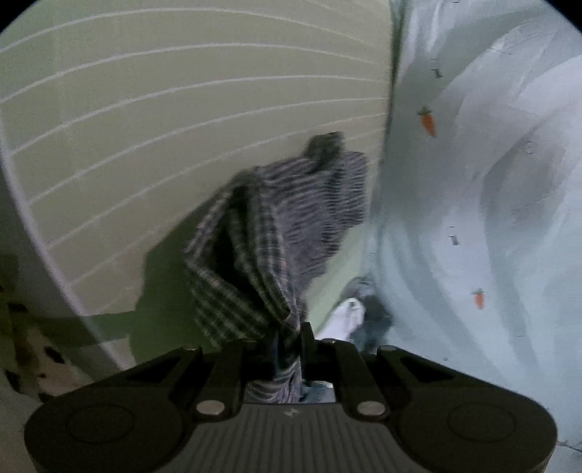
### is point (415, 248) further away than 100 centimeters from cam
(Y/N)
N.

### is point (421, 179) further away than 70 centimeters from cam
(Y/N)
N.

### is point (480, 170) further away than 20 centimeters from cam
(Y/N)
Y.

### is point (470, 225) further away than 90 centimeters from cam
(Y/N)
N.

